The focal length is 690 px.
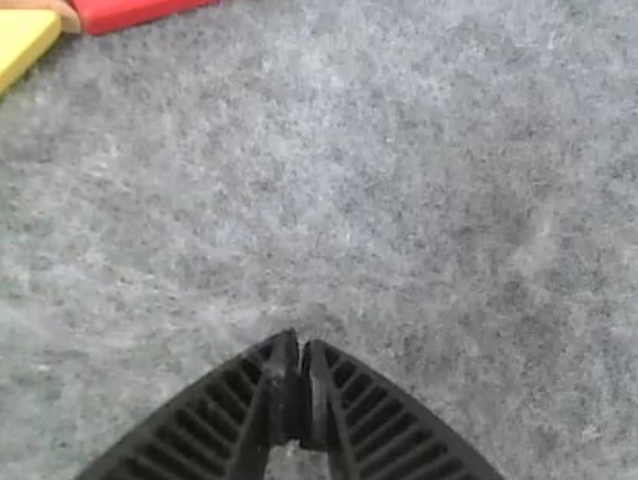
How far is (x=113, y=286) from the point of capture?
139 mm

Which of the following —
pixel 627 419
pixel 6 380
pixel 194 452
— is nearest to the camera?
pixel 194 452

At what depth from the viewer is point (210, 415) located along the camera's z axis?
10.9 cm

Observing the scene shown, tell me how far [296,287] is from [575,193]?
74 mm

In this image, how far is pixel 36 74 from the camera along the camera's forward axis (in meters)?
0.14

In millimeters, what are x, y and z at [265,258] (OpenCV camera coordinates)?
(-11, 4, 148)

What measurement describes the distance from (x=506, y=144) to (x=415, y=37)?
0.110 feet

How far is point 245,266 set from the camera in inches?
5.75

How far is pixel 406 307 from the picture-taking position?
0.15 m

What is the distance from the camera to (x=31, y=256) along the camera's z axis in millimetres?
136

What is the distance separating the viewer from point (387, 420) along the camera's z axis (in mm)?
109

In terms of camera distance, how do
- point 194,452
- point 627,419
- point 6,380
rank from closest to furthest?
point 194,452 → point 6,380 → point 627,419

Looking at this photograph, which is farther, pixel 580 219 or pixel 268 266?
pixel 580 219

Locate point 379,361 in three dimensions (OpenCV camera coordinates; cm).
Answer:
(1.3, 2.6, 15.0)

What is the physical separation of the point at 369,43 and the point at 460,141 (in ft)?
0.10

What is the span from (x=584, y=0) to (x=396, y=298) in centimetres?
9.3

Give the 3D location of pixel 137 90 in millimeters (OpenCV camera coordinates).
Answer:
(-37, -31, 145)

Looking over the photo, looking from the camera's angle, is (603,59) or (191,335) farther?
(603,59)

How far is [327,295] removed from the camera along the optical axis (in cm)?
15.0

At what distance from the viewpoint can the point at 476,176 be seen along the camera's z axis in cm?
16.3

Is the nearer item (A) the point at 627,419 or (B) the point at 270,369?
(B) the point at 270,369

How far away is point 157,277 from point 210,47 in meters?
0.05

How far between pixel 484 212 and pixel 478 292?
0.75 inches
